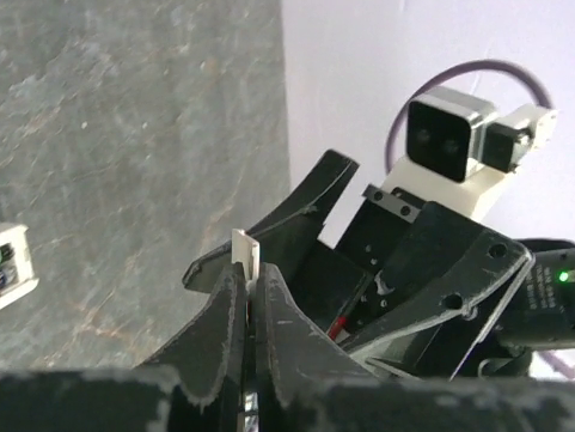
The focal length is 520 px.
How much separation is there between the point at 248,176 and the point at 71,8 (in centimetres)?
32.3

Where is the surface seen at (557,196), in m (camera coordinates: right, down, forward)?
(0.370, -0.027, 0.729)

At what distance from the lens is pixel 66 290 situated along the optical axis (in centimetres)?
31.1

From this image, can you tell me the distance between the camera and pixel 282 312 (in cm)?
10.5

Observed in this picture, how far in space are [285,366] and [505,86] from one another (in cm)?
72.2

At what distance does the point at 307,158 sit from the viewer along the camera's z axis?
2.627 feet

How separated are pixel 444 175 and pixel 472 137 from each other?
0.100ft

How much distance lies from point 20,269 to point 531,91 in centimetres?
66.7

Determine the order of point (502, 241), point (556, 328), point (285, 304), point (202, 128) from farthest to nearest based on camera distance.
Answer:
point (202, 128) > point (556, 328) > point (502, 241) > point (285, 304)

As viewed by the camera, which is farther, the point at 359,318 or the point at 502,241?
the point at 359,318

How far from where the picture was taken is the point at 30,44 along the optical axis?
0.277m

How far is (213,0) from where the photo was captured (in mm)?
505

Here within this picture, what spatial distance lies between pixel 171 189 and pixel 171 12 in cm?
14.9

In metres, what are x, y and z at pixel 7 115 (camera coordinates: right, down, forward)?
(-0.148, -0.053, 0.263)

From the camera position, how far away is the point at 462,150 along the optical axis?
0.275 metres

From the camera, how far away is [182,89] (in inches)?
17.69

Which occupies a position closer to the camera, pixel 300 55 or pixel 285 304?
pixel 285 304

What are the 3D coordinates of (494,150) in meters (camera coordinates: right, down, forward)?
(0.107, -0.034, 0.274)

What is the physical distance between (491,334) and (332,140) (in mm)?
503

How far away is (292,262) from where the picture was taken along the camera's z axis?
0.932 feet

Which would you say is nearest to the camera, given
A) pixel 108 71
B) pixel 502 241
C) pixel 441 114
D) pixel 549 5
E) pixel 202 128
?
pixel 502 241

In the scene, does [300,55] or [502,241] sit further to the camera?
[300,55]

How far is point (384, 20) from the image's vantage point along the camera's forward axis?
72.7cm
